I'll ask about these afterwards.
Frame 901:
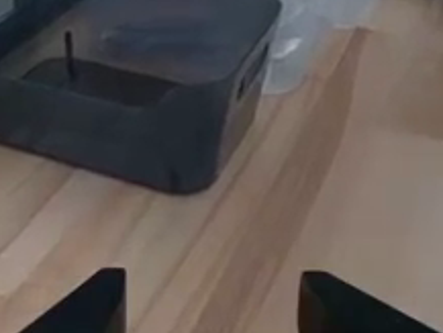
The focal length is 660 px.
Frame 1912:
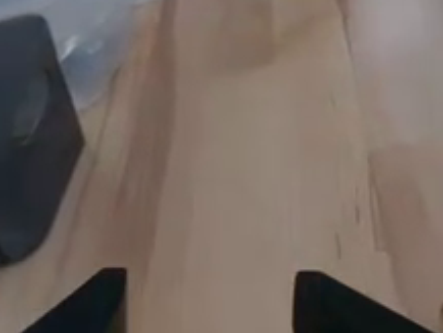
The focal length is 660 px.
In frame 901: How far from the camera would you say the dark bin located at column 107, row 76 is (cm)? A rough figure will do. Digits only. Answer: 51
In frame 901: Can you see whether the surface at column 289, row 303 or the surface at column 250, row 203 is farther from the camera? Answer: surface at column 250, row 203
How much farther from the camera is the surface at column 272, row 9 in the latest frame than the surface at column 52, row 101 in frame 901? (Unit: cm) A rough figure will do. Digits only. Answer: 12
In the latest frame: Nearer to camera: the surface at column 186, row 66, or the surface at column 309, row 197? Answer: surface at column 309, row 197
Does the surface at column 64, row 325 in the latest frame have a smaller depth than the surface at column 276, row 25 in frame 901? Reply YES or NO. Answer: YES
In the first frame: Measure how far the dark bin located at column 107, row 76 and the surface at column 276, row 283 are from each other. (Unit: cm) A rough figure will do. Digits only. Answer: 23
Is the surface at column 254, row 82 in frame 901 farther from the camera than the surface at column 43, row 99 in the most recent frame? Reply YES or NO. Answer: YES
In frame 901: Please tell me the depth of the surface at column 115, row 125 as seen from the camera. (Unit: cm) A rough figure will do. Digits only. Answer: 38
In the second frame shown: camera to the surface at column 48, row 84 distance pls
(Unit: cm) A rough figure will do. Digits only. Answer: 38
